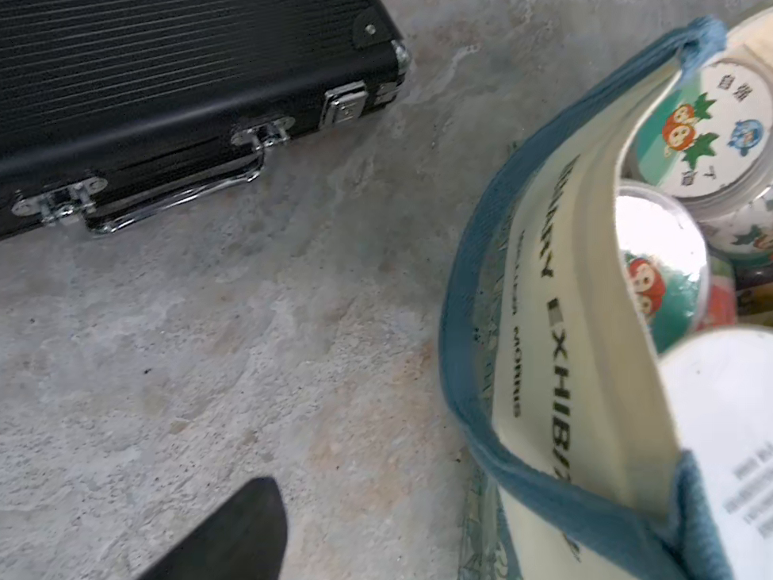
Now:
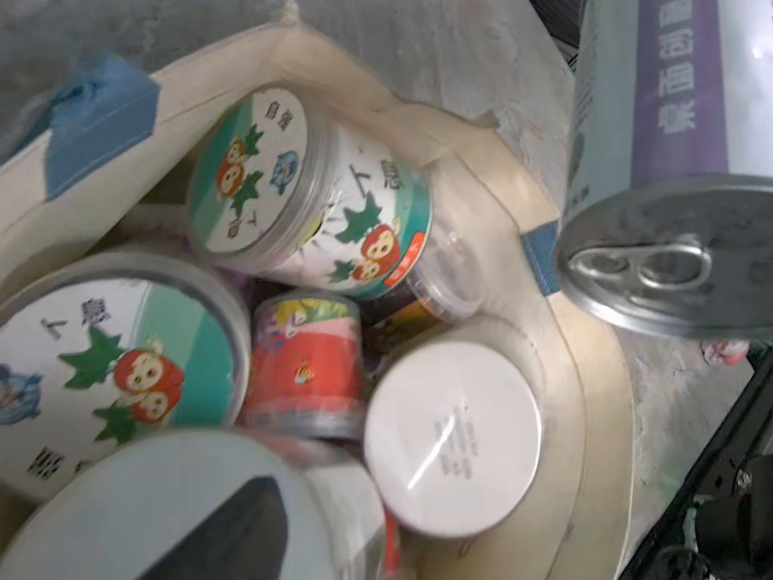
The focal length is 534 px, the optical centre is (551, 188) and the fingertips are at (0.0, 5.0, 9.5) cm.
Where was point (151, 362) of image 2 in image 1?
[648, 271]
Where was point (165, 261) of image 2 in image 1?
[656, 193]
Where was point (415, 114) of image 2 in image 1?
out of view
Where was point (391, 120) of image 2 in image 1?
out of view
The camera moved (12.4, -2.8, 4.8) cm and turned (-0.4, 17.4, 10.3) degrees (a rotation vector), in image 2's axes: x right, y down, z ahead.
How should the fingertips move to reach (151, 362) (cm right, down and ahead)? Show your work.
Same point in image 1: (648, 271)
Lens distortion: small
With the camera's turn undone = (648, 271) rotated by (0.4, -17.4, -10.3) degrees = (498, 262)
Shift in x = 498 - 151 = 347 px
Pixels from centre = 498 - 551 = -53 px
Depth = (focal length * move right - pixels from centre * move ahead) / shift = (534 * 12.4 - (-53) * 4.8) / 347 = (6621.6 - (-254.4)) / 347 = 6876 / 347 = 19.8 cm
Right of the camera ≈ -14.8 cm
Down from the camera ≈ 6.0 cm
Offset = (right, down, depth) - fingertips = (-14.8, 6.0, 19.8) - (0.0, 5.0, 9.5) = (-14.8, 1.0, 10.3) cm
Would the fingertips close on that exact spot? no
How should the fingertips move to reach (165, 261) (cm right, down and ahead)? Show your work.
Same point in image 1: (656, 193)
Lens distortion: small
With the camera's turn undone = (656, 193) rotated by (0.4, -17.4, -10.3) degrees = (492, 185)
Shift in x = 492 - 165 = 327 px
Pixels from centre = 492 - 551 = -59 px
Depth = (focal length * move right - pixels from centre * move ahead) / shift = (534 * 12.4 - (-59) * 4.8) / 327 = (6621.6 - (-283.2)) / 327 = 6904.8 / 327 = 21.1 cm
Right of the camera ≈ -15.3 cm
Down from the camera ≈ 2.7 cm
Offset = (right, down, depth) - fingertips = (-15.3, 2.7, 21.1) - (0.0, 5.0, 9.5) = (-15.3, -2.3, 11.6) cm
Would the fingertips close on that exact spot? no
